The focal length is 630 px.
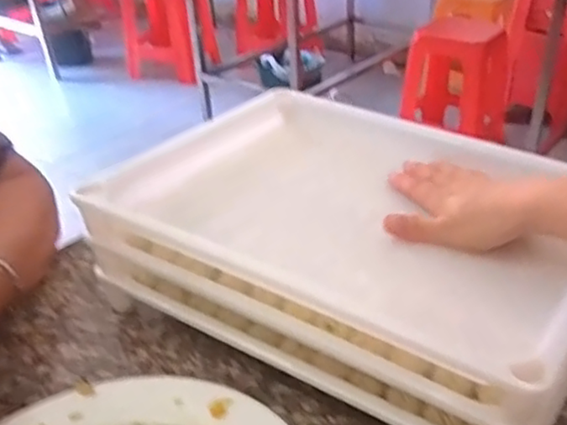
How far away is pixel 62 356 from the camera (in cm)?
52.2

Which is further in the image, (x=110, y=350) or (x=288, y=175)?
(x=288, y=175)

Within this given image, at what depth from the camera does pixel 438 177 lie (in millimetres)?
523

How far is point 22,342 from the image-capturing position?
1.762 ft

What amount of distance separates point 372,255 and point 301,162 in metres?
0.16

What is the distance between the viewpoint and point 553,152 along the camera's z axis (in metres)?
2.54

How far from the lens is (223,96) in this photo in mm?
2564

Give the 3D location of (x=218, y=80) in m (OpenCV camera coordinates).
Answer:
(-0.235, -0.500, 2.561)

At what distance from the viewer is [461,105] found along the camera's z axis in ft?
7.51

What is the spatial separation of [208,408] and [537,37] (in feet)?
7.33

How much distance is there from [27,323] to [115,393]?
0.15 meters

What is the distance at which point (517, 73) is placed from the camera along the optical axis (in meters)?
2.40

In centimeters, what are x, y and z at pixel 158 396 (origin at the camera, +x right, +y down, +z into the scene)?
(-8.7, 13.0, 44.9)

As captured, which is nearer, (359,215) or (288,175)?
(359,215)

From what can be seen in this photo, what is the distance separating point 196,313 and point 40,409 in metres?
0.12

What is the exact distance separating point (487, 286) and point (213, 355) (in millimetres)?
224

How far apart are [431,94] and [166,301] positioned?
2135 millimetres

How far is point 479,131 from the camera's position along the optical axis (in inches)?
91.10

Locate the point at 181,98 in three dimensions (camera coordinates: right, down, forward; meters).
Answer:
(-0.388, -0.437, 2.628)

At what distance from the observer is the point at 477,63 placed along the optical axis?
211.0 cm
